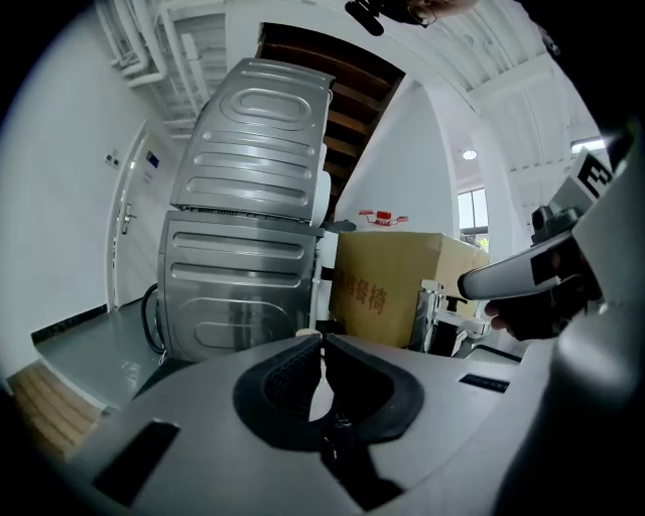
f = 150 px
* **the surface at (397, 238) camera range:** 17.0 inches
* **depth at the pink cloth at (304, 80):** can't see any pink cloth
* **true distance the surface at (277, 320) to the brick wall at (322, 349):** not in view
* **farther target (the surface at (240, 200), the surface at (357, 172)):** the surface at (357, 172)
